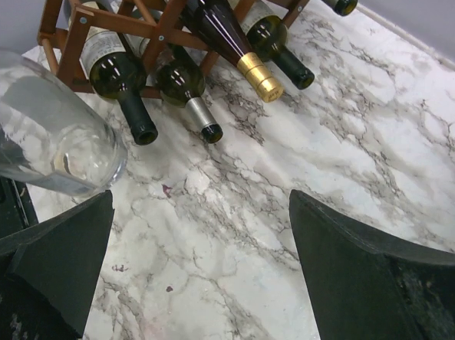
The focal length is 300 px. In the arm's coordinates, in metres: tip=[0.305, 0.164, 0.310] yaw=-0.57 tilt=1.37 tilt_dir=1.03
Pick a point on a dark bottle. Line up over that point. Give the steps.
Dark bottle: pixel (116, 72)
Where the gripper would land: (243, 274)
Gap right in the image ≈ -0.133 m
Gap up in the image ≈ 0.221 m
Image right, in the arm's axes = (cos(yaw), sin(yaw)) = (cos(-0.57), sin(-0.57)) = (0.842, -0.540)
Image up, in the arm's axes = (-sin(yaw), cos(yaw)) = (0.540, 0.842)
Move = gap right × image right + gap up × image up = -0.133 × (0.842, -0.540) + 0.221 × (0.540, 0.842) = (0.007, 0.258) m
Target = tip + move = (0.305, 0.164) + (0.007, 0.258) = (0.312, 0.422) m
Length of the move = √(0.007² + 0.258²) = 0.258 m
Lined up before moving (within 0.02 m)? 0.258 ≥ 0.02, so no
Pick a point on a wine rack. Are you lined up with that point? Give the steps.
Wine rack: pixel (164, 31)
Where the gripper would land: (243, 274)
Gap right in the image ≈ -0.078 m
Gap up in the image ≈ 0.297 m
Image right, in the arm's axes = (cos(yaw), sin(yaw)) = (cos(-0.57), sin(-0.57)) = (0.842, -0.540)
Image up, in the arm's axes = (-sin(yaw), cos(yaw)) = (0.540, 0.842)
Move = gap right × image right + gap up × image up = -0.078 × (0.842, -0.540) + 0.297 × (0.540, 0.842) = (0.095, 0.292) m
Target = tip + move = (0.305, 0.164) + (0.095, 0.292) = (0.400, 0.456) m
Length of the move = √(0.095² + 0.292²) = 0.307 m
Lined up (within 0.02 m)? 0.307 ≥ 0.02, so no
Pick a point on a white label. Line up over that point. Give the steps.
White label: pixel (259, 11)
Where the gripper would land: (243, 274)
Gap right in the image ≈ 0.055 m
Gap up in the image ≈ 0.362 m
Image right, in the arm's axes = (cos(yaw), sin(yaw)) = (cos(-0.57), sin(-0.57)) = (0.842, -0.540)
Image up, in the arm's axes = (-sin(yaw), cos(yaw)) = (0.540, 0.842)
Move = gap right × image right + gap up × image up = 0.055 × (0.842, -0.540) + 0.362 × (0.540, 0.842) = (0.242, 0.275) m
Target = tip + move = (0.305, 0.164) + (0.242, 0.275) = (0.547, 0.439) m
Length of the move = √(0.242² + 0.275²) = 0.366 m
Lined up before moving (within 0.02 m)? 0.366 ≥ 0.02, so no
